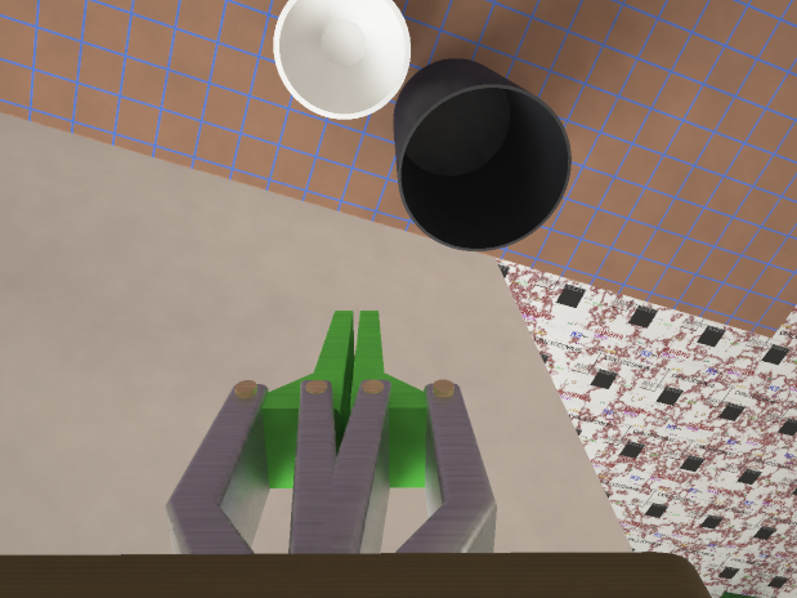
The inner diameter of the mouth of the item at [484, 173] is 5 inches.
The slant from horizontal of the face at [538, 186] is 88°.
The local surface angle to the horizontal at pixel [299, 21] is 58°.
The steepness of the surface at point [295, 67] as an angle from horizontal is 60°.
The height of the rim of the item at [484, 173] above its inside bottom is 6 inches.
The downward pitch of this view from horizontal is 58°.
